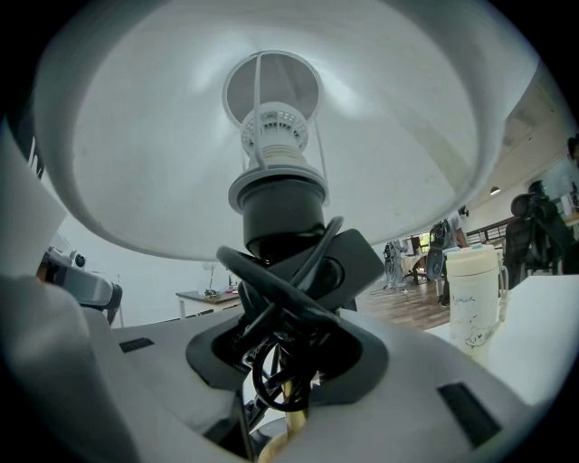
range the surface at (394, 266) to the surface at (412, 267)	0.44 meters
nearer the camera, the surface at (189, 314) or the surface at (394, 266)	the surface at (189, 314)
depth reading for the surface at (412, 267)	2.64 meters
